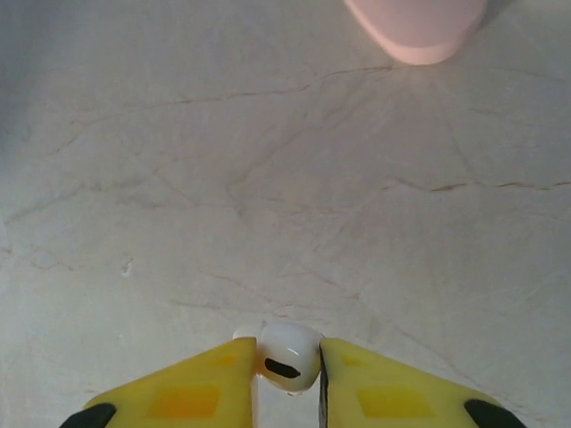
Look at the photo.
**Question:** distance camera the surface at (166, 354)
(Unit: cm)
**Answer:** About 20.3 centimeters from the camera.

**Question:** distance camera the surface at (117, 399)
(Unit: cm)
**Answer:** About 6.5 centimeters from the camera.

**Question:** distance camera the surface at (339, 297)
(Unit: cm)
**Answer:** About 17.2 centimeters from the camera.

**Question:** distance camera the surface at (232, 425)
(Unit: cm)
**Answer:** About 5.9 centimeters from the camera.

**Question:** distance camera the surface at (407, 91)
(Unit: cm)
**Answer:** About 16.3 centimeters from the camera.

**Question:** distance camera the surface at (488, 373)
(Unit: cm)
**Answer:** About 15.3 centimeters from the camera.

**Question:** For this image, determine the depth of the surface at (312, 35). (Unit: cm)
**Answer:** 17.6 centimeters.

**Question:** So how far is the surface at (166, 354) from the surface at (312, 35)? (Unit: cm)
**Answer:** Somewhere around 16.6 centimeters.

